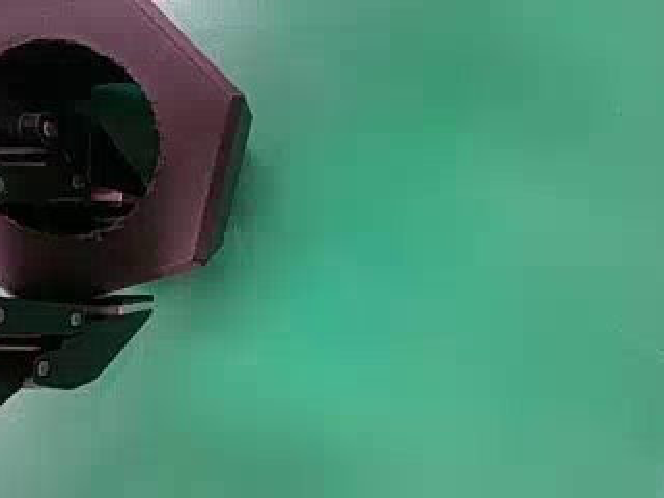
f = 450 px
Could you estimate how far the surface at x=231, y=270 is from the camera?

Around 0.267 m.

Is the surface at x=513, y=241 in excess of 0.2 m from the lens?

yes

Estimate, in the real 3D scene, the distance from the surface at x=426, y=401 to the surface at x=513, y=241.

About 0.115 m apart.

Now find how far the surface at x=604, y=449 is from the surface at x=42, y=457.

roughly 0.355 m

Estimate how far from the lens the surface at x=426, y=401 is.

That's 0.282 m.

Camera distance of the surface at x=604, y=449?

The surface at x=604, y=449 sits about 0.294 m away.

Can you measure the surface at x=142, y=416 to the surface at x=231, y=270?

approx 0.102 m

